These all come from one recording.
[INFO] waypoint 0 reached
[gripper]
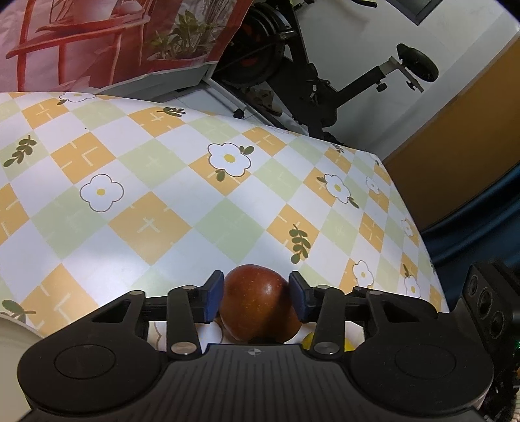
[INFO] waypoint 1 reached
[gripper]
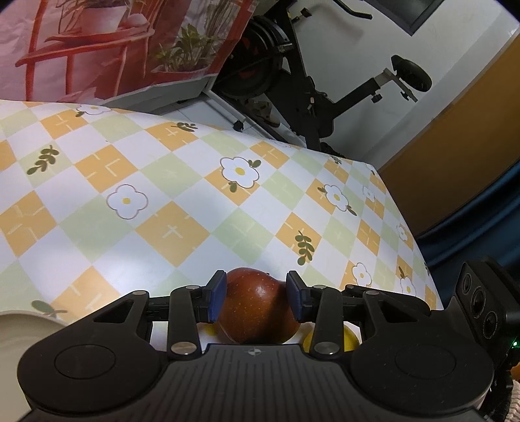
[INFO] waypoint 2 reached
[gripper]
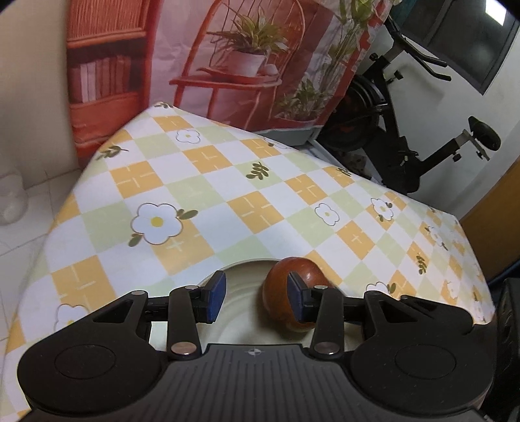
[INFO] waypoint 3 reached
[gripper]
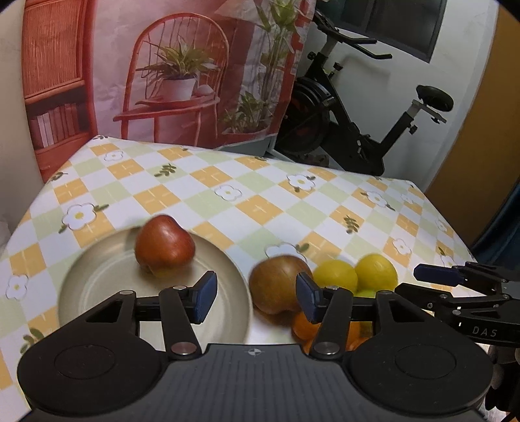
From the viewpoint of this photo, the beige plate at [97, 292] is 205 millimetres away.
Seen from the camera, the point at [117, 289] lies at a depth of 216 millimetres.
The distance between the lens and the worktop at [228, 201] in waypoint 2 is 300 millimetres.
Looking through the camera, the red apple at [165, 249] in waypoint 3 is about 214 millimetres away.
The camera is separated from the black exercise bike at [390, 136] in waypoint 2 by 1117 millimetres.
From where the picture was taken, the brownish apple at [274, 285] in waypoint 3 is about 216 millimetres away.
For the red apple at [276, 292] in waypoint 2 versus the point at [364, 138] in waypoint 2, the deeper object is the point at [364, 138] in waypoint 2.
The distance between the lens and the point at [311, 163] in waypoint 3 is 1530 millimetres.
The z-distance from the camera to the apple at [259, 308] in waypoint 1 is 148 millimetres.
